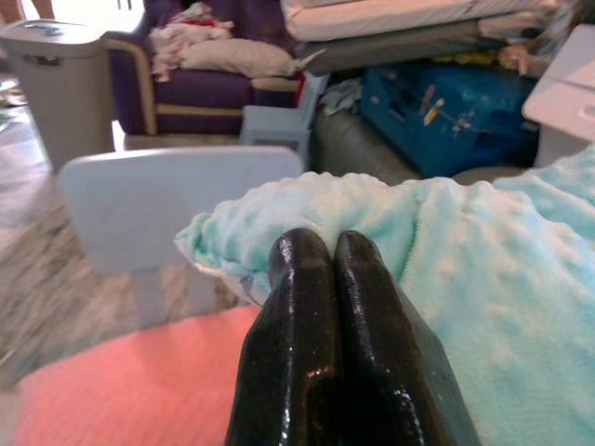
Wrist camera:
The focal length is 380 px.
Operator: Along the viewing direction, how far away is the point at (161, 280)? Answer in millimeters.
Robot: 662mm
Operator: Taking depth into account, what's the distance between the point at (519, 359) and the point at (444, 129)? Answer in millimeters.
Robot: 988mm
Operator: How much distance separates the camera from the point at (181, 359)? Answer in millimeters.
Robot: 608mm
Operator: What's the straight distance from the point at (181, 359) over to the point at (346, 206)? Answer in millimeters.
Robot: 576mm
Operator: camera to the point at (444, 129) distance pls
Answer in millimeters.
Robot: 979mm
